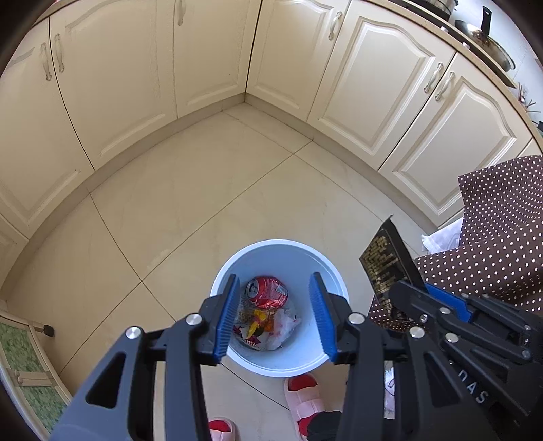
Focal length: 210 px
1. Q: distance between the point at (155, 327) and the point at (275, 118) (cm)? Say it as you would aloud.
one hundred ten centimetres
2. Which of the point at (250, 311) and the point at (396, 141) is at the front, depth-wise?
the point at (250, 311)
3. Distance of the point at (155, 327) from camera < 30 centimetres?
no
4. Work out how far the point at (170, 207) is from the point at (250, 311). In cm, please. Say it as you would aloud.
forty-four centimetres
